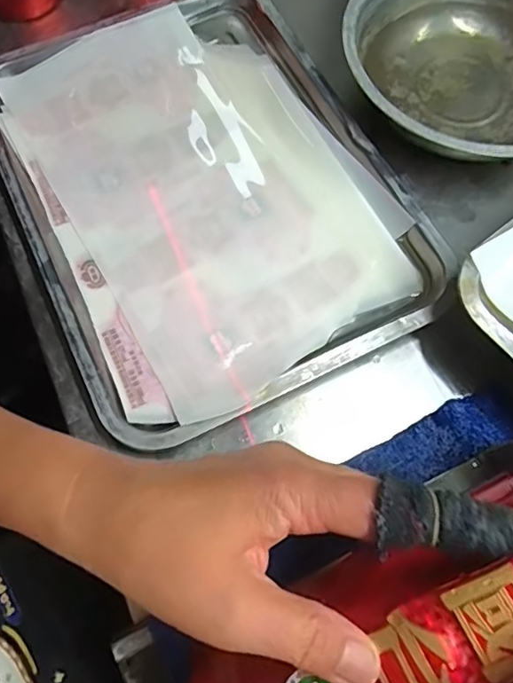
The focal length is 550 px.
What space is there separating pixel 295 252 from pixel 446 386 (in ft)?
0.446

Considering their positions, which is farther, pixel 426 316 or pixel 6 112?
pixel 6 112

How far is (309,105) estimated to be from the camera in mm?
439

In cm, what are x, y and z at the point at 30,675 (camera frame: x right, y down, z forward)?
(-10.7, 15.8, 26.2)

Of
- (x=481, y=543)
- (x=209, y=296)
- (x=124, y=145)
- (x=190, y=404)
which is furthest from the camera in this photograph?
(x=124, y=145)

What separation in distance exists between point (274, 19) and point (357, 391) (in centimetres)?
31.8

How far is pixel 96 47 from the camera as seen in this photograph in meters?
0.445

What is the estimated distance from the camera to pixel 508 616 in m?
0.201

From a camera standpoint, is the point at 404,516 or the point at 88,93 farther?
the point at 88,93

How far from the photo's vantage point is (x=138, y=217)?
1.294 ft

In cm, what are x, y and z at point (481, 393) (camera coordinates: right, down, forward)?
(14.7, 3.3, 36.9)

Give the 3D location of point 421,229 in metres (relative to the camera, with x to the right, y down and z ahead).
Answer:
(0.114, -0.079, 0.385)

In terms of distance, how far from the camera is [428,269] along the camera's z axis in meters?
0.381

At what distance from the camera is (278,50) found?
452 mm

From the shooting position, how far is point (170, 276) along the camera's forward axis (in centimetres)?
38.0

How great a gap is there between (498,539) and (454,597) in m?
0.032

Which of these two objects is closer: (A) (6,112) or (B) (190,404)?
(B) (190,404)

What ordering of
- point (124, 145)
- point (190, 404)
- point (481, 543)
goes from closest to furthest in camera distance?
point (481, 543), point (190, 404), point (124, 145)

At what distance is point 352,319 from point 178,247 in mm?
132

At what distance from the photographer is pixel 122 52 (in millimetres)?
444

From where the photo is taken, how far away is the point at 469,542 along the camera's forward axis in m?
0.193

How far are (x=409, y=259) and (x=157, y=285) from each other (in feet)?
0.581

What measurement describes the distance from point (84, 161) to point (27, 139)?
51 mm
